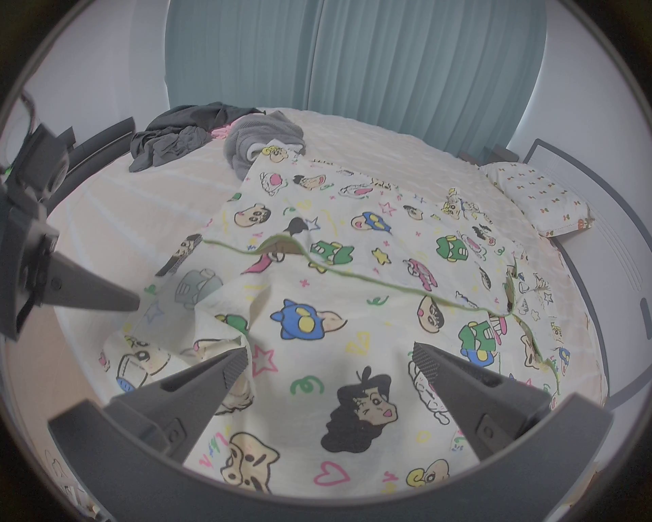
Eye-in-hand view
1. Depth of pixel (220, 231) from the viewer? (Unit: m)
0.182m
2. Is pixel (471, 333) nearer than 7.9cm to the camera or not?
Nope
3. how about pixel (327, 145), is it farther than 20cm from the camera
Yep
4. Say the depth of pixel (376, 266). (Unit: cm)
17.0cm
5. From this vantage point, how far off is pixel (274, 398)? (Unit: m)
0.097m
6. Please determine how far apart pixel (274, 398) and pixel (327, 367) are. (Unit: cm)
4.3cm
